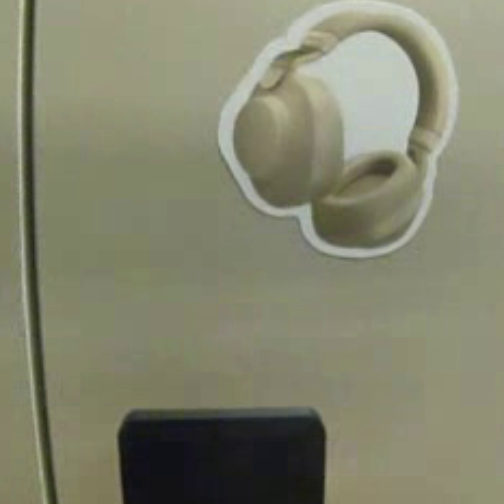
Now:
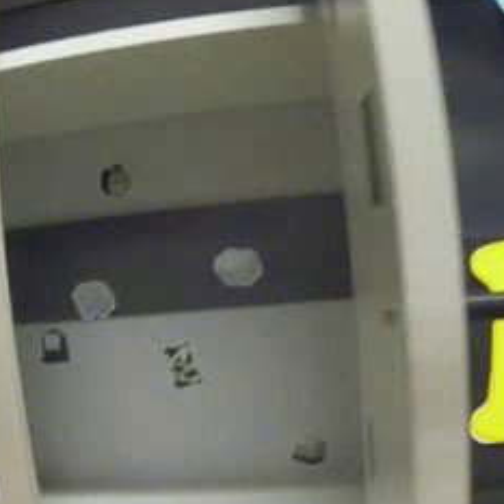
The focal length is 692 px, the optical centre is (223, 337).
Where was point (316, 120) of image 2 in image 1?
hidden
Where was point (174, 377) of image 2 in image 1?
hidden
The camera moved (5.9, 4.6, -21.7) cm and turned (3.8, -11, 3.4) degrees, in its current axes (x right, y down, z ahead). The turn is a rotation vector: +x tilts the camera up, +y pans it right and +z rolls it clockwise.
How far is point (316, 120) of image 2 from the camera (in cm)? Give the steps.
Same point in image 1: hidden, so can't triangulate
Estimated depth ~ 69.3 cm
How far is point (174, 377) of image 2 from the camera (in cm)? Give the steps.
Same point in image 1: hidden, so can't triangulate
Estimated depth ~ 75.6 cm
